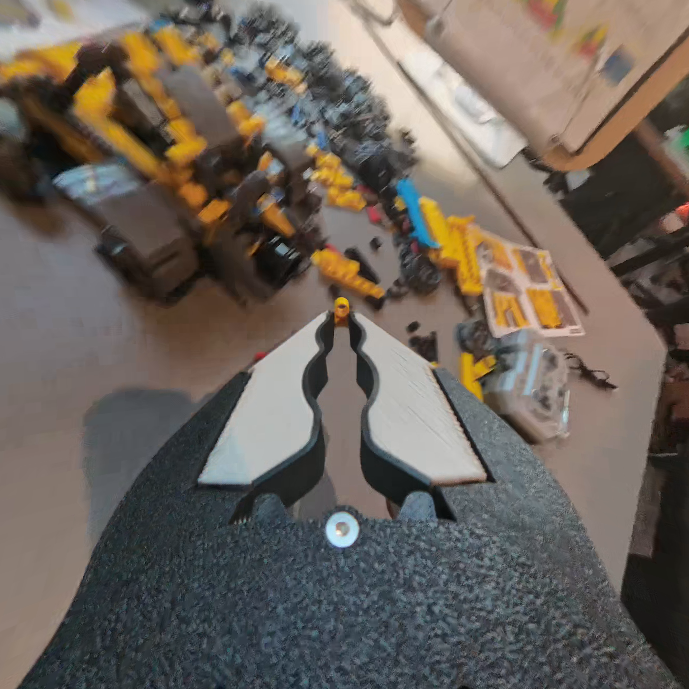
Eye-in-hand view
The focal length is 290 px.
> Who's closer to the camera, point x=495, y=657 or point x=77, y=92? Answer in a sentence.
Point x=495, y=657 is closer.
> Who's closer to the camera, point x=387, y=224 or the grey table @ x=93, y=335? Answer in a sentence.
The grey table @ x=93, y=335 is closer.
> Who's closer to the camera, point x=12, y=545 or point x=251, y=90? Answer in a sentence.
Point x=12, y=545 is closer.
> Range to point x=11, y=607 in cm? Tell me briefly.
Looks like 11.2 centimeters.
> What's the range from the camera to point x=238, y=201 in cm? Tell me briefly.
Roughly 14.4 centimeters.
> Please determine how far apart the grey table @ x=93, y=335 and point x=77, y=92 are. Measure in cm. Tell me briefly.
About 11.2 centimeters apart.
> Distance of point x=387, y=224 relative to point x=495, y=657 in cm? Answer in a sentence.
They're about 28.9 centimeters apart.
